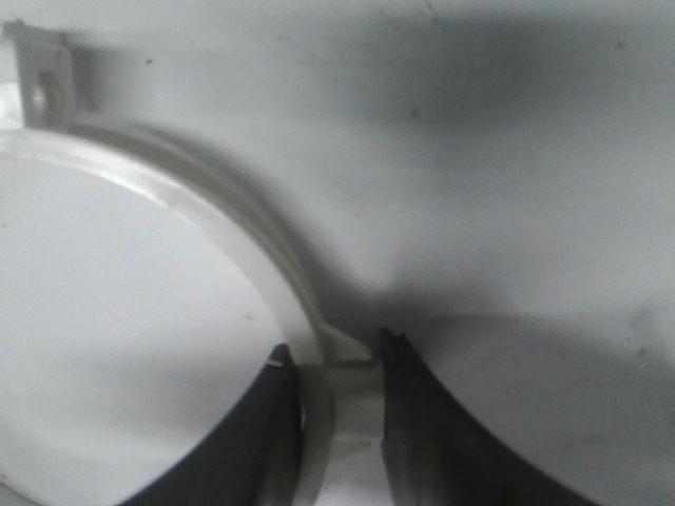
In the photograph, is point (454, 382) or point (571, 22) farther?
point (454, 382)

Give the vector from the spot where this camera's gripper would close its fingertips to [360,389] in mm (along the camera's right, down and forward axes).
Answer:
(3, 0, -4)

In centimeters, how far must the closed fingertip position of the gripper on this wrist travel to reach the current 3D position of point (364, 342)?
1.2

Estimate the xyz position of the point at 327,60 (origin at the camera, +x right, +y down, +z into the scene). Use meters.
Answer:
(-0.001, -0.038, 0.111)

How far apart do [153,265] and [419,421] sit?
74 millimetres

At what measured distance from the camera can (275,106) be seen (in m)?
0.114

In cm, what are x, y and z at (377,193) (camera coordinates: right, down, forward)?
(1.0, -1.1, 11.7)

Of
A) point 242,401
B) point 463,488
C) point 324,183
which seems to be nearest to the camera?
point 463,488

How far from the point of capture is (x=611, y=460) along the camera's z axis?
0.126m

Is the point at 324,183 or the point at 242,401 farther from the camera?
the point at 324,183

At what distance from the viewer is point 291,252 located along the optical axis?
4.74 inches

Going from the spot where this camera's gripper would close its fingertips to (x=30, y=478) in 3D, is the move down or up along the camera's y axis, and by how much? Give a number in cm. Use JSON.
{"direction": "down", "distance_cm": 3.3}

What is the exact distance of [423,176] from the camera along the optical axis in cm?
11.5

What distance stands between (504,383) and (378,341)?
3.2 cm

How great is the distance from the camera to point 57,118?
0.106 m

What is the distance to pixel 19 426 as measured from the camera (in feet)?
0.456

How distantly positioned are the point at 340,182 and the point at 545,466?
0.086m

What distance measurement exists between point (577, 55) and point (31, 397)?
0.154 metres

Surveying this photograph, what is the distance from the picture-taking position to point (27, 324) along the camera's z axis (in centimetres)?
13.2

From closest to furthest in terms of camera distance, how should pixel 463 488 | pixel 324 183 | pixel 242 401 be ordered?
pixel 463 488 < pixel 242 401 < pixel 324 183

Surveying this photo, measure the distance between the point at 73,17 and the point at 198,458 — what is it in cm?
9.7

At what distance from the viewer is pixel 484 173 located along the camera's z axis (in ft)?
0.373

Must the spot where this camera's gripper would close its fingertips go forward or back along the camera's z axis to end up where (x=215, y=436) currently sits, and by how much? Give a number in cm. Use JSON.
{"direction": "back", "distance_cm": 3.9}

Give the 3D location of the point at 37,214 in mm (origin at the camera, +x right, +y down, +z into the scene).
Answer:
(-70, -6, 124)

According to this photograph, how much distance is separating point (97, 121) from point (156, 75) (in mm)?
17

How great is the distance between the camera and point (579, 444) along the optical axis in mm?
126
